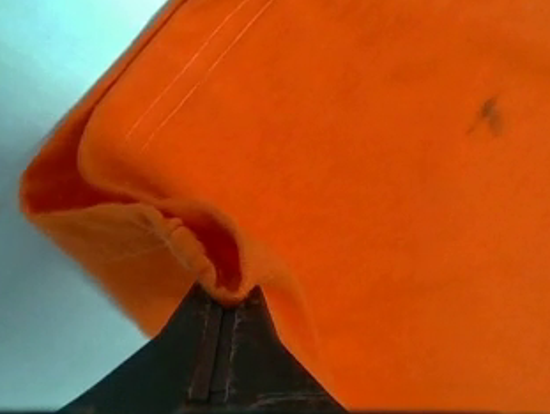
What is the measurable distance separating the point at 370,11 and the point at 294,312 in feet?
0.30

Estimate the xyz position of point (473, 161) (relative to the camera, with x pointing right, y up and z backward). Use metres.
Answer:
(0.063, 0.014, -0.224)

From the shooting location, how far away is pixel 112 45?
171 millimetres

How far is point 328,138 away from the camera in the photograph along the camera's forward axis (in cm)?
20.4

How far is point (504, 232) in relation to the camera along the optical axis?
0.24m

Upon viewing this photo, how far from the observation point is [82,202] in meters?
0.18

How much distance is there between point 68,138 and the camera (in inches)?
6.95

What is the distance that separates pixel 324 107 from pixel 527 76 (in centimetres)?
6.9

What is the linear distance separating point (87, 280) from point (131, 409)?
122mm

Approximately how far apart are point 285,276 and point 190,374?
0.385ft

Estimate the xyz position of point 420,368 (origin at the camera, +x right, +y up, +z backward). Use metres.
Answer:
(0.051, -0.057, -0.245)

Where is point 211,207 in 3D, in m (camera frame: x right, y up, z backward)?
(-0.018, 0.000, -0.192)

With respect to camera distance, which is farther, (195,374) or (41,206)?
(41,206)

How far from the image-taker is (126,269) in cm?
18.9

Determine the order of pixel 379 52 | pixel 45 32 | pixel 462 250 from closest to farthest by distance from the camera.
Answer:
pixel 45 32
pixel 379 52
pixel 462 250

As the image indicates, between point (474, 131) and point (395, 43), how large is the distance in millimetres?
42

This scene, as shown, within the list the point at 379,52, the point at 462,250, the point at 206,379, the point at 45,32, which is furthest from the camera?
the point at 462,250

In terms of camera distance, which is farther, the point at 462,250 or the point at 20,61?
the point at 462,250

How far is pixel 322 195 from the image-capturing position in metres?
0.21

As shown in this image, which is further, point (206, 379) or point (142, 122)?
point (142, 122)

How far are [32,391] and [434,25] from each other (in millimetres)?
160

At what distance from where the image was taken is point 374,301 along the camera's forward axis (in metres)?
0.23

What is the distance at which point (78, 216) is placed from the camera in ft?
0.58
